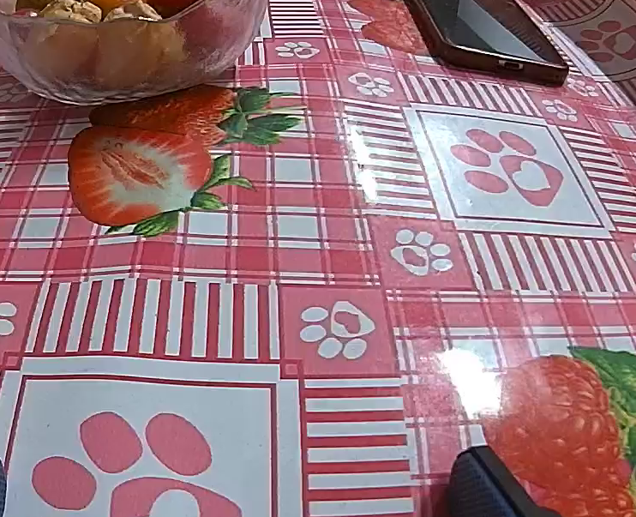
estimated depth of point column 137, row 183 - 16.3 centimeters
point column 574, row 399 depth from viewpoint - 13.2 centimeters
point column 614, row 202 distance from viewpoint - 19.2 centimeters
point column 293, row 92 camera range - 20.7 centimeters
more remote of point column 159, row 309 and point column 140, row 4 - point column 140, row 4
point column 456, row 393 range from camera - 12.9 centimeters
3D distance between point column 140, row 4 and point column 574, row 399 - 18.6 centimeters
